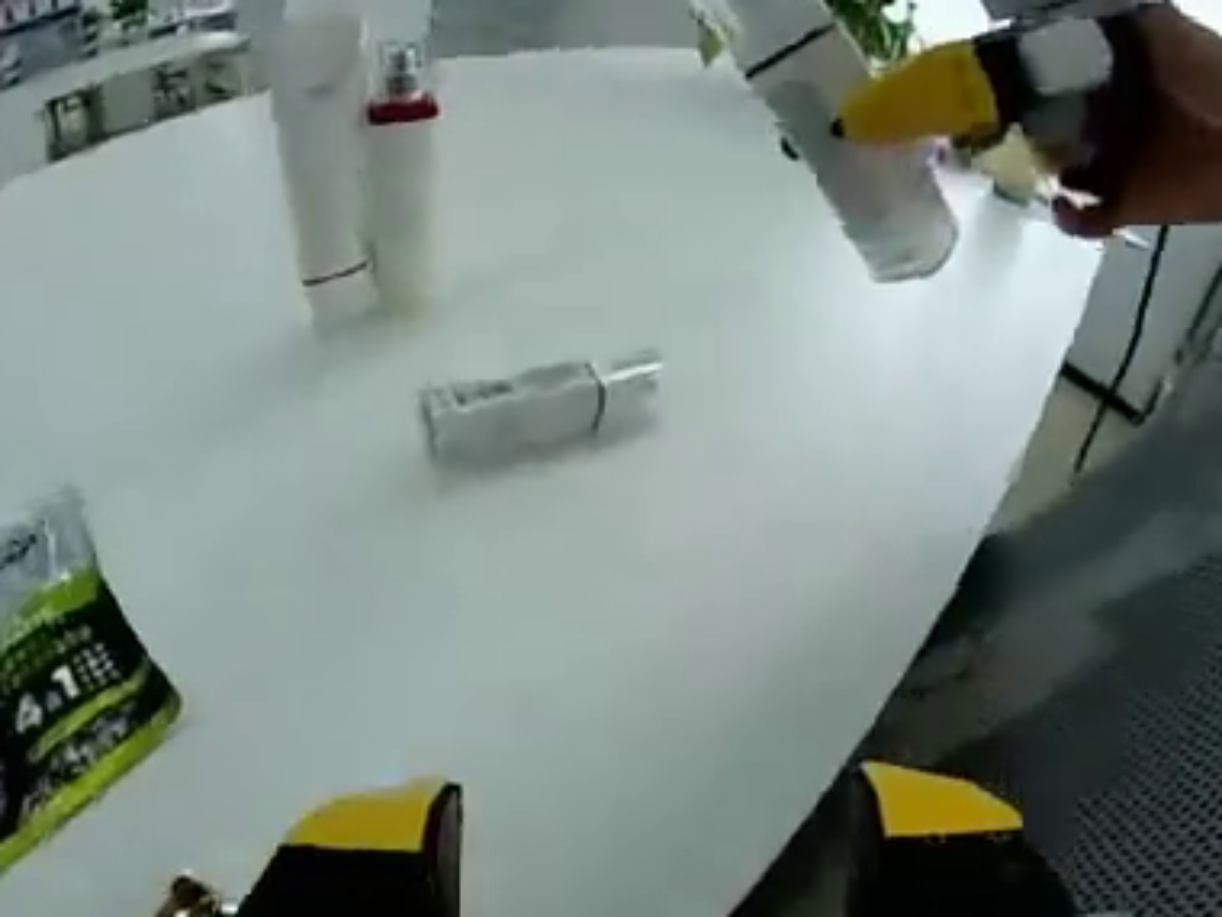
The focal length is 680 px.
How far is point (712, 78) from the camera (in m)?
1.155
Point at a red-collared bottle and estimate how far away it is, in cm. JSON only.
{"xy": [400, 191], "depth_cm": 33.5}
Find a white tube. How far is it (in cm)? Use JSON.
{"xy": [329, 175], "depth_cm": 29.8}
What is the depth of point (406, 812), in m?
0.090
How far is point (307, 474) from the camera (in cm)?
27.9
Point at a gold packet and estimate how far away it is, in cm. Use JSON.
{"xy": [178, 899], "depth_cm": 13.9}
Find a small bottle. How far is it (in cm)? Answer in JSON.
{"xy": [538, 407], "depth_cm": 30.1}
